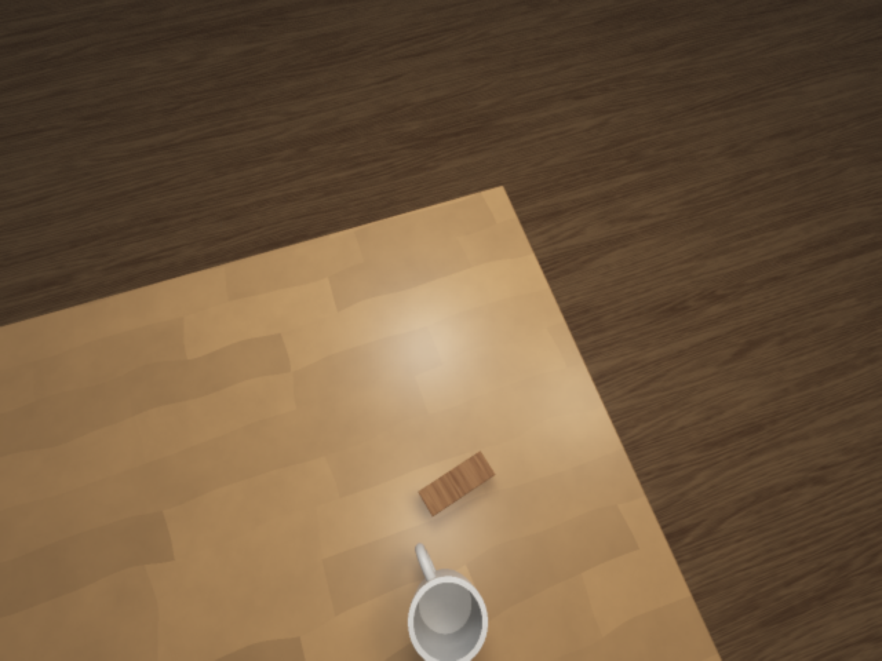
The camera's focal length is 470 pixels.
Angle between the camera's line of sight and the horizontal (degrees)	71
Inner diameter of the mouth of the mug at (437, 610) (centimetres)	6.2
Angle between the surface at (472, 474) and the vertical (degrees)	90
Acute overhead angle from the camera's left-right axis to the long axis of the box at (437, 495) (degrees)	32
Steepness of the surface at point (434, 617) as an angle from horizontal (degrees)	0
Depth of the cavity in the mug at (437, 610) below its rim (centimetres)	7.1
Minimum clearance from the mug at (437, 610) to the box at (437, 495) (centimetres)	2.8
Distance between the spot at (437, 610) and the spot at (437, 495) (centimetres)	11.5
